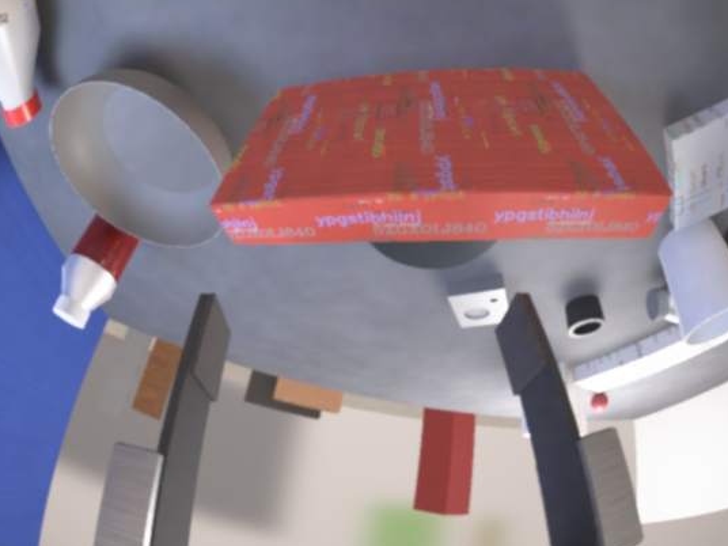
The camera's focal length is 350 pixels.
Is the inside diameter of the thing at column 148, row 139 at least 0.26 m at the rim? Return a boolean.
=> False
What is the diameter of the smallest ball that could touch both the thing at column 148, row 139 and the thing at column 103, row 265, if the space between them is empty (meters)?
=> 0.02 m
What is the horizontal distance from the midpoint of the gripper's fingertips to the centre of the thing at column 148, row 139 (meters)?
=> 0.16 m
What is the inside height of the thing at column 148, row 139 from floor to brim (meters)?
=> 0.04 m
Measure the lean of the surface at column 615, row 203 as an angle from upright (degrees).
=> 90°
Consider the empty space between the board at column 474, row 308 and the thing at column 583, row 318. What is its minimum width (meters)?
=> 0.06 m
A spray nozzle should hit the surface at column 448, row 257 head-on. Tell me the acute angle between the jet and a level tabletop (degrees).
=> 90°
